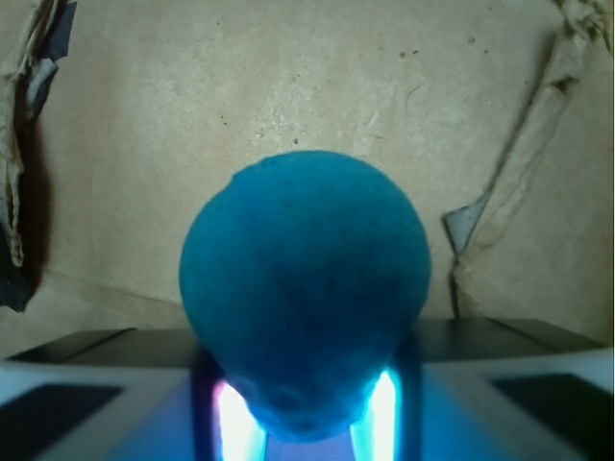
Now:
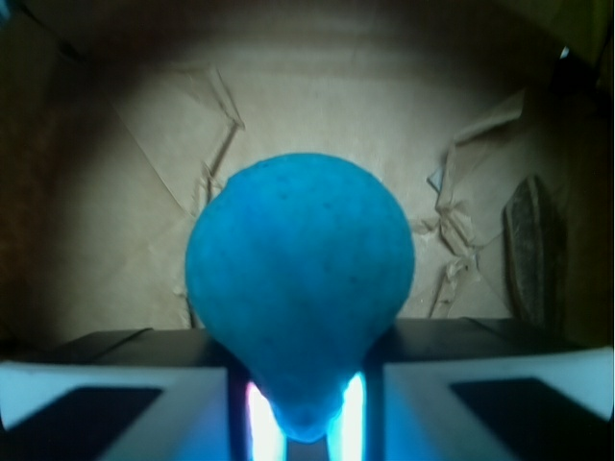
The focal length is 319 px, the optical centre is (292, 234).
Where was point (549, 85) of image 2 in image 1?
out of view
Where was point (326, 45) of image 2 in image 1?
out of view
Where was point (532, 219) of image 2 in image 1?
out of view
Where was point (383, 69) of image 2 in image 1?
out of view
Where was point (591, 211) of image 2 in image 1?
out of view
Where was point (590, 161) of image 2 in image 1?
out of view
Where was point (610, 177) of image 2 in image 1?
out of view
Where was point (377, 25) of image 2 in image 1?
out of view
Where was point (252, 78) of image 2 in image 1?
out of view
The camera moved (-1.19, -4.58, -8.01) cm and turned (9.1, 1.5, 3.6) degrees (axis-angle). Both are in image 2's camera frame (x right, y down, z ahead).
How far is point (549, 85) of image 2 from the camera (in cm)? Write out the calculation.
In image 1: out of view, so can't triangulate
Depth by eye ~ 12.7 cm
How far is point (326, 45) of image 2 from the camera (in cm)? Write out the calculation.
In image 1: out of view, so can't triangulate
Depth by eye ~ 15.1 cm
